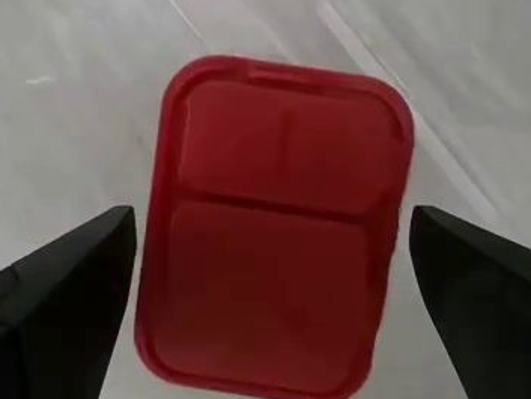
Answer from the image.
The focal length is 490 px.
I want to know how far the red square-topped spice box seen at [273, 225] is from the camera. Around 9.3 centimeters
Shift needed to aim at the red square-topped spice box, excluding any forward motion? Left 0.2 centimeters, up 0.9 centimeters
